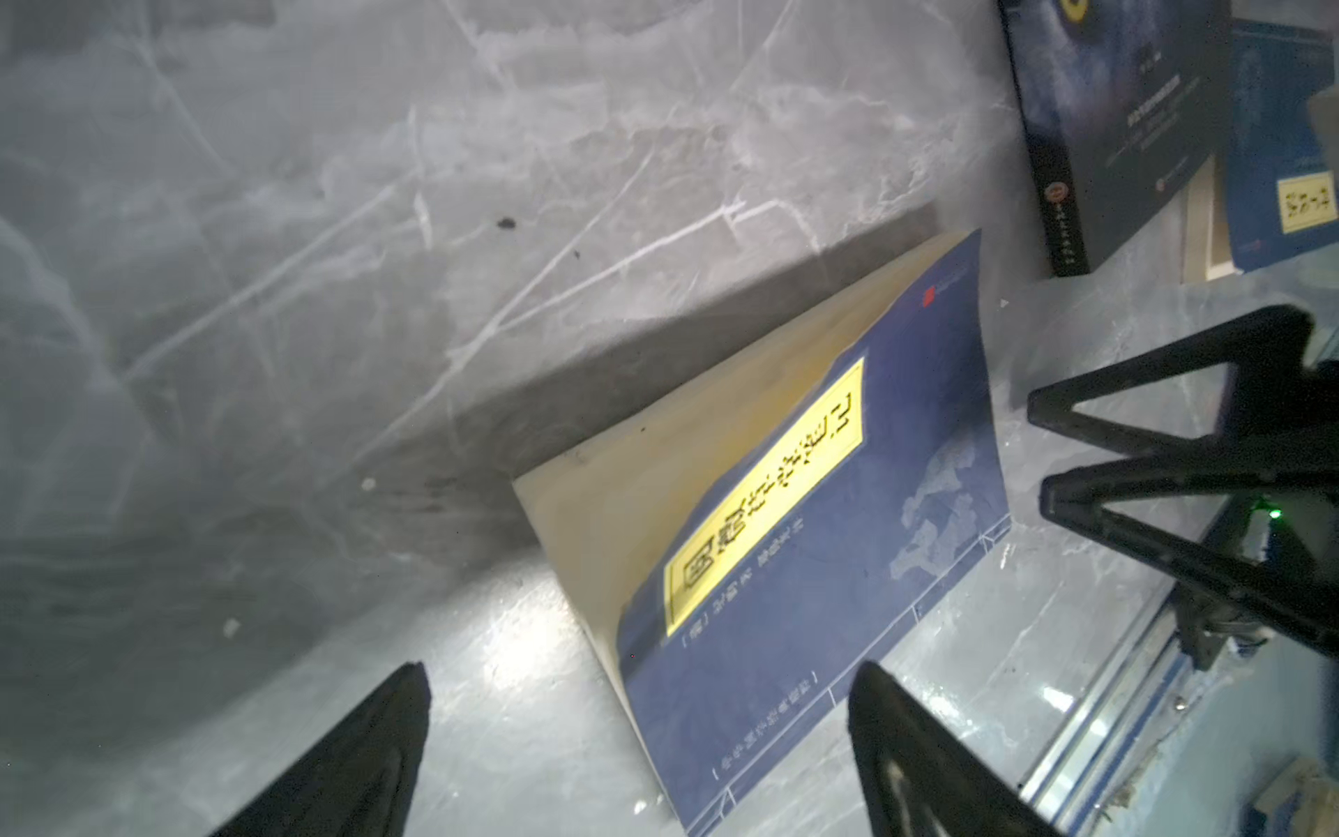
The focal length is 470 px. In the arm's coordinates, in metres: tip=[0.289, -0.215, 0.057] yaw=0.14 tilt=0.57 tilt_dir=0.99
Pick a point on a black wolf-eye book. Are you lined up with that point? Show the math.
Black wolf-eye book: pixel (1118, 65)
Going straight down, the gripper lands at: (573, 603)
Gap right in the picture ≈ 0.237 m
Gap up in the picture ≈ 0.190 m
Picture right, in the arm's axes = (cos(yaw), sin(yaw)) = (cos(0.14), sin(0.14)) = (0.990, 0.140)
Picture up, in the arm's axes = (-sin(yaw), cos(yaw)) = (-0.140, 0.990)
Move = gap right * picture right + gap up * picture up = 0.237 * (0.990, 0.140) + 0.190 * (-0.140, 0.990) = (0.208, 0.221) m
Goal = tip + move = (0.289, -0.215) + (0.208, 0.221) = (0.497, 0.006) m
Distance to move = sqrt(0.208^2 + 0.221^2) = 0.303 m
Lined up (within 0.02 m)? 0.303 >= 0.02, so no
